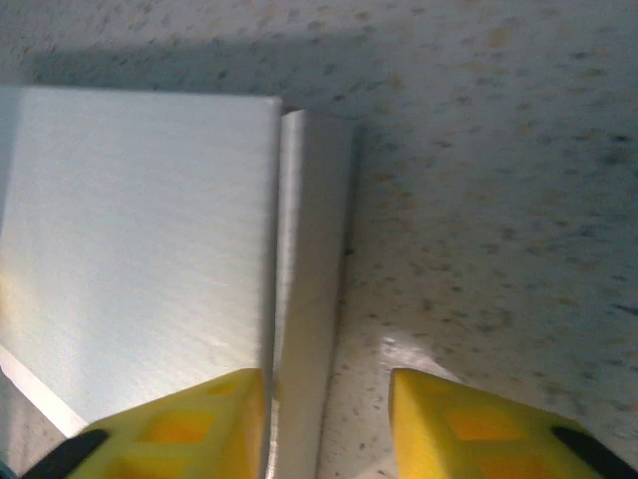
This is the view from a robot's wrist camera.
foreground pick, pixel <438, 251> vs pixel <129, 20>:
pixel <438, 251>
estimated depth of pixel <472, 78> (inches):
3.4
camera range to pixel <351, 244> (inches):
4.4
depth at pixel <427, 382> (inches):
3.2
